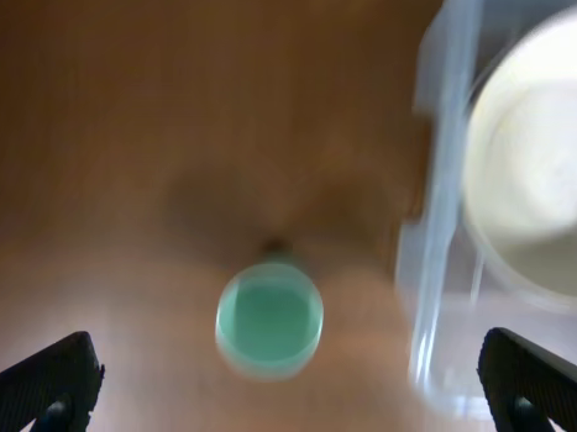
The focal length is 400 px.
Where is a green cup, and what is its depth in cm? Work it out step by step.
Position in the image: (269, 316)
Endpoints: (216, 320), (321, 320)
Size in pixels = 321 - 216 = 105 px
True size ≈ 8.2 cm
Distance = focal length * true size / size in pixels = 400 * 8.2 / 105 = 31.2 cm
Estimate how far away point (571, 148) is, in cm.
31.3
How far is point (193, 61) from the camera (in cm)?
33.4
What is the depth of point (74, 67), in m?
0.338
